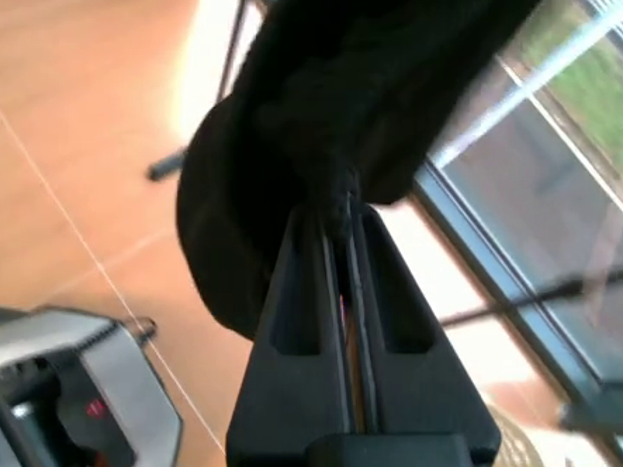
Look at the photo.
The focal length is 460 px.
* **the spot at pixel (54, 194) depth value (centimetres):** 116.3
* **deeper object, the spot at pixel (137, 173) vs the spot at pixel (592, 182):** spot at pixel (137, 173)
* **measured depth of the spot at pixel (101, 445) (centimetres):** 82.3
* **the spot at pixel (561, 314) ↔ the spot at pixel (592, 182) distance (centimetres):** 47.0
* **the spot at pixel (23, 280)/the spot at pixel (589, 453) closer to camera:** spot at pixel (23, 280)
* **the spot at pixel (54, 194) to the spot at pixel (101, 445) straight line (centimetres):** 66.0
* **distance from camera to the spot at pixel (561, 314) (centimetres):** 134.4
